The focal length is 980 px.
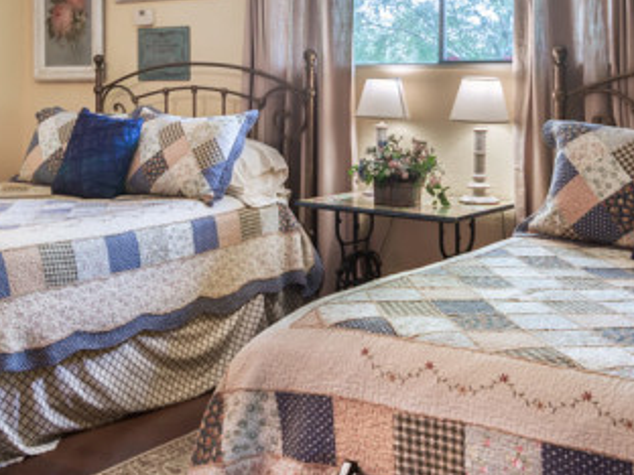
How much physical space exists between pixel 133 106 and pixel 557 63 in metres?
2.44

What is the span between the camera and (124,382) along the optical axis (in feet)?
11.3

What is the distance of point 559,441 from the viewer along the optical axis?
1.70 m

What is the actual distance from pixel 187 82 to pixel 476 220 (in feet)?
5.85

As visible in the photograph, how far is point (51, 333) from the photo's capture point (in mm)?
3131

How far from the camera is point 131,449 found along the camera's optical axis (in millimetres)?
3148

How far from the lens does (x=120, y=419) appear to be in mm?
3445

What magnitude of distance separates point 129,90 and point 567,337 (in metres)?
3.84

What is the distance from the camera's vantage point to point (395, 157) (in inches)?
161

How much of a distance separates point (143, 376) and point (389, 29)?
2.03 metres

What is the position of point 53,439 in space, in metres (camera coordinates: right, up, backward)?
(-0.87, -0.67, -3.18)

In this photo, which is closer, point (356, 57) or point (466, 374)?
point (466, 374)

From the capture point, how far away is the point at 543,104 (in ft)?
12.9

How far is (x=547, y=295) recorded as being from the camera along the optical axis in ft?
7.92

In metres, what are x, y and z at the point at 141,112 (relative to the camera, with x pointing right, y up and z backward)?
(-0.83, 0.58, -4.54)

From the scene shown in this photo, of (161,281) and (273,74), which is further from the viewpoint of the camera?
(273,74)

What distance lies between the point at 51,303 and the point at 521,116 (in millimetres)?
2017

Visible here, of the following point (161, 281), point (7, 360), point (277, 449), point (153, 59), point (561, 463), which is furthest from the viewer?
point (153, 59)

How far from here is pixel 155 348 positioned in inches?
140

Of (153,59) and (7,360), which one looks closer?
(7,360)

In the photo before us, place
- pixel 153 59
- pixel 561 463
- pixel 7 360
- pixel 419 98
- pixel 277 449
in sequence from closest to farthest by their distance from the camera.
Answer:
1. pixel 561 463
2. pixel 277 449
3. pixel 7 360
4. pixel 419 98
5. pixel 153 59

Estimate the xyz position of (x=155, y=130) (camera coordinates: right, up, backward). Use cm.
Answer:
(-71, 46, -423)

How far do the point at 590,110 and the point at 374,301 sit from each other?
1.93m
